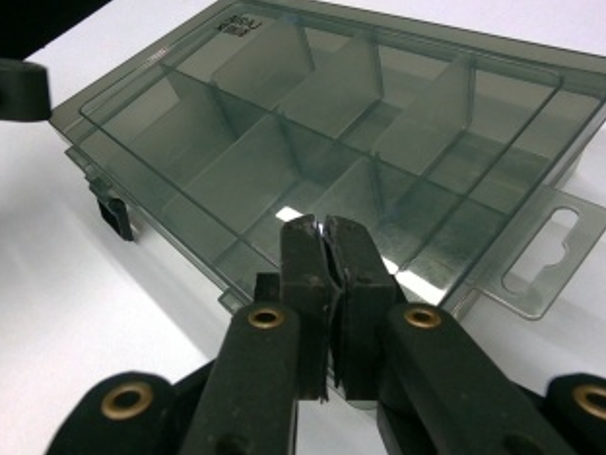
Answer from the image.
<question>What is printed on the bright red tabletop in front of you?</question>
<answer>The tabletop is white, not red.</answer>
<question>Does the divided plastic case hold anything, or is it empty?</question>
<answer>It looks empty.</answer>
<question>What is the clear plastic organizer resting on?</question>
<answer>The organizer is resting on a white surface.</answer>
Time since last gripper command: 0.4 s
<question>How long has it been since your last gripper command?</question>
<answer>It has been 0.4 seconds since my last gripper command.</answer>
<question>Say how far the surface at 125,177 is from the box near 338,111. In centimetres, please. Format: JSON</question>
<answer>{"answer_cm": 10.3}</answer>
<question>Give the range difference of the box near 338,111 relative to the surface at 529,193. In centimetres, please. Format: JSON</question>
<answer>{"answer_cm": 8.1}</answer>
